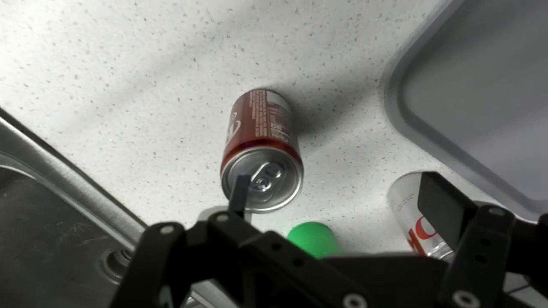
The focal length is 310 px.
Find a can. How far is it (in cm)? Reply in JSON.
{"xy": [261, 155], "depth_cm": 19.5}
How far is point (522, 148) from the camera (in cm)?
32.4
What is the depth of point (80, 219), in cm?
51.7
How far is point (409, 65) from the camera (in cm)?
27.1
